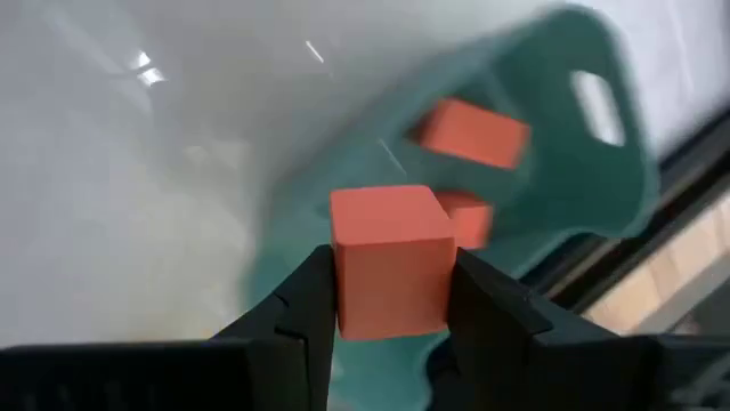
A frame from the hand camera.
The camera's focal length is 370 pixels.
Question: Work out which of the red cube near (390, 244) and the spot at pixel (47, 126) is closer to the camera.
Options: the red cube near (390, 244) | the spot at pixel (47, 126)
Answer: the red cube near (390, 244)

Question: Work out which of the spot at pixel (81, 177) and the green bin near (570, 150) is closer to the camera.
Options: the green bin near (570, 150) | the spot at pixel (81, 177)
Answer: the spot at pixel (81, 177)

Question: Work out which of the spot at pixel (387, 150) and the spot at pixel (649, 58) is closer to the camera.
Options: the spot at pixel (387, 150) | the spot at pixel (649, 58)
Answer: the spot at pixel (387, 150)

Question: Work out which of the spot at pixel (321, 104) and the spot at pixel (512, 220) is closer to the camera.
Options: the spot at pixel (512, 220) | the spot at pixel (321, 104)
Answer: the spot at pixel (321, 104)

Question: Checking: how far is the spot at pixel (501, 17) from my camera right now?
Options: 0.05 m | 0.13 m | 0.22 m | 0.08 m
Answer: 0.22 m

